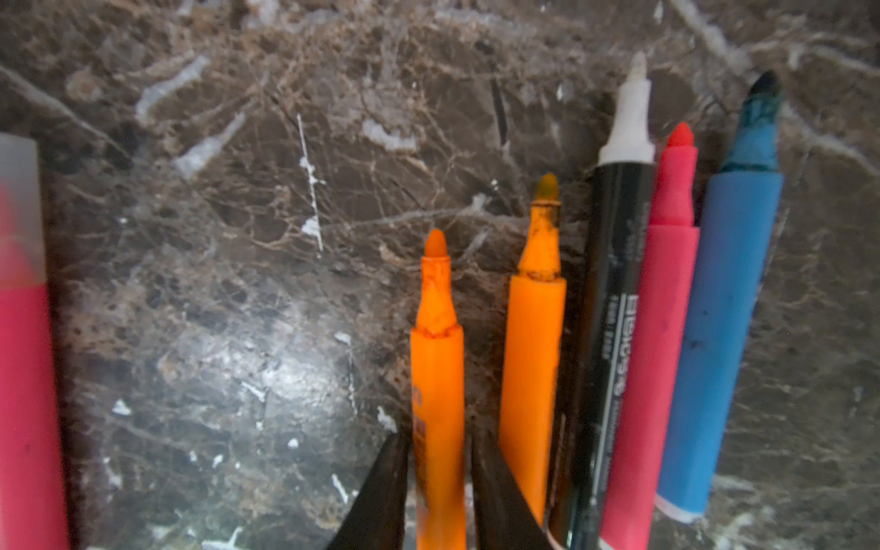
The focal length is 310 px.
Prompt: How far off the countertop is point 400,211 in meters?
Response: 0.000

